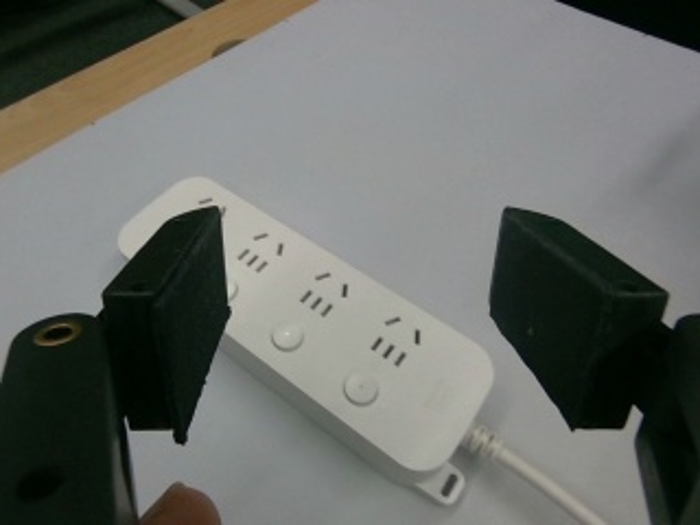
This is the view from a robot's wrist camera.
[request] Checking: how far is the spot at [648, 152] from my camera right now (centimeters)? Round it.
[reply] 34 centimeters
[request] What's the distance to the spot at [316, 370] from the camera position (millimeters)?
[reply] 212 millimeters
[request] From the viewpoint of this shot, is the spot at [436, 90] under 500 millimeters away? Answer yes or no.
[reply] yes
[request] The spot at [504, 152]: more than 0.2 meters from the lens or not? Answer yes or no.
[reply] yes
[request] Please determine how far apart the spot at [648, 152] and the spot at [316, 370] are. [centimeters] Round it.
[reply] 29 centimeters
